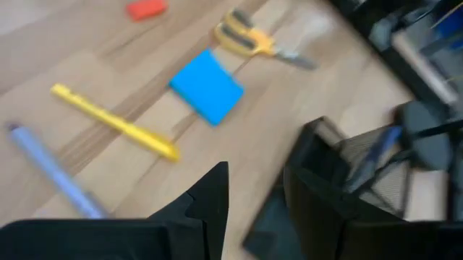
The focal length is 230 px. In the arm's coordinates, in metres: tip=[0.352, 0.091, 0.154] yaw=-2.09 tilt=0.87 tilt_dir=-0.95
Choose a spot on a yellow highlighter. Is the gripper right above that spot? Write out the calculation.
Yellow highlighter: pixel (158, 144)
Where the gripper would land: (174, 204)
Error right in the image ≈ -0.025 m
Error up in the image ≈ 0.058 m
Image right, in the arm's axes = (cos(yaw), sin(yaw)) = (cos(-2.09), sin(-2.09)) = (-0.496, -0.868)
Image up, in the arm's axes = (-sin(yaw), cos(yaw)) = (0.868, -0.496)
Move = error right × image right + error up × image up = -0.025 × (-0.496, -0.868) + 0.058 × (0.868, -0.496) = (0.063, -0.007) m
New position = tip + move = (0.352, 0.091) + (0.063, -0.007) = (0.415, 0.084) m
Length of the move = √(0.063² + (-0.007)²) = 0.063 m
Lined up (within 0.02 m)? 0.063 ≥ 0.02, so no
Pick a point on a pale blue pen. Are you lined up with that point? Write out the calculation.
Pale blue pen: pixel (89, 208)
Where the gripper would land: (174, 204)
Error right in the image ≈ -0.076 m
Error up in the image ≈ -0.008 m
Image right, in the arm's axes = (cos(yaw), sin(yaw)) = (cos(-2.09), sin(-2.09)) = (-0.496, -0.868)
Image up, in the arm's axes = (-sin(yaw), cos(yaw)) = (0.868, -0.496)
Move = error right × image right + error up × image up = -0.076 × (-0.496, -0.868) + (-0.008) × (0.868, -0.496) = (0.031, 0.070) m
New position = tip + move = (0.352, 0.091) + (0.031, 0.070) = (0.383, 0.161) m
Length of the move = √(0.031² + 0.070²) = 0.077 m
Lined up (within 0.02 m)? 0.077 ≥ 0.02, so no
